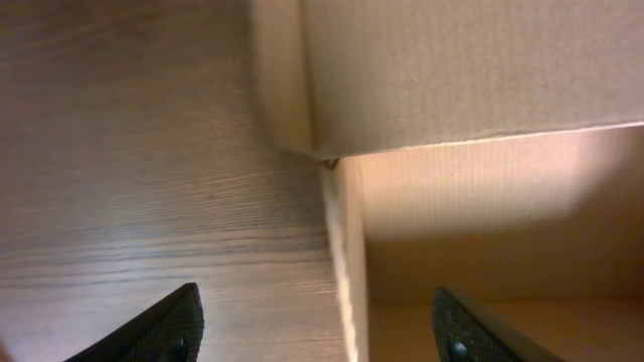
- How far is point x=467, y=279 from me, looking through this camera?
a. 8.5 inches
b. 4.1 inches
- a
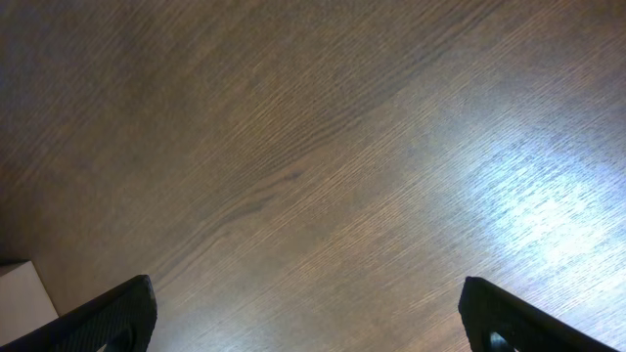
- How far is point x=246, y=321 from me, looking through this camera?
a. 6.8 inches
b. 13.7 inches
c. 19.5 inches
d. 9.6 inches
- b
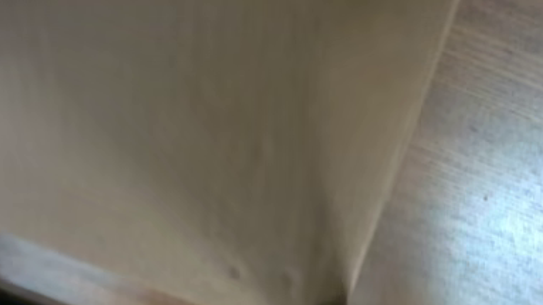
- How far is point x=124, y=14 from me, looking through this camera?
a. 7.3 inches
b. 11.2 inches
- a
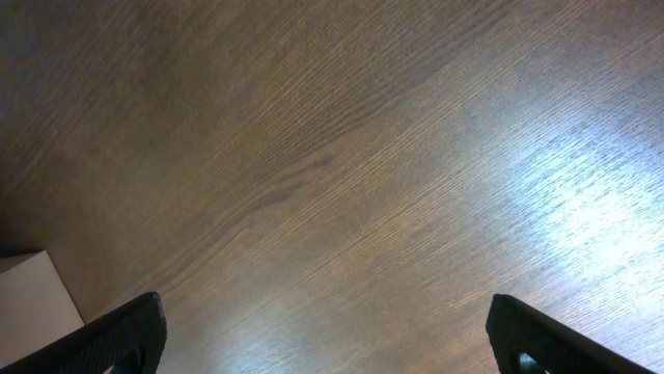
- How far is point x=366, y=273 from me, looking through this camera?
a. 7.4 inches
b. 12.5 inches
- b
